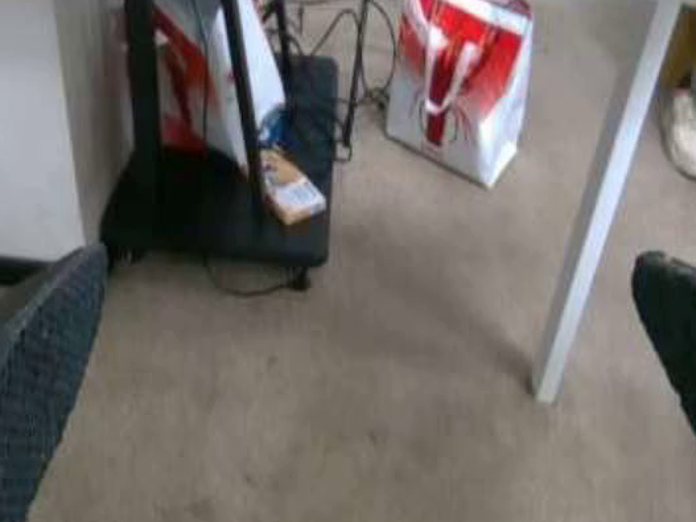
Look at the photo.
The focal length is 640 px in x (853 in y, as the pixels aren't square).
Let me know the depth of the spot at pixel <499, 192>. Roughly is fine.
roughly 1.5m
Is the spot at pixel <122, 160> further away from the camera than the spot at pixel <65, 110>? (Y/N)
Y
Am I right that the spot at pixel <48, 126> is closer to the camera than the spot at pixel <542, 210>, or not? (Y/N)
Y
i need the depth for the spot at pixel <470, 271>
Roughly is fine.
roughly 1.3m
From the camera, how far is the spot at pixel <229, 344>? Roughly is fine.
roughly 1.1m
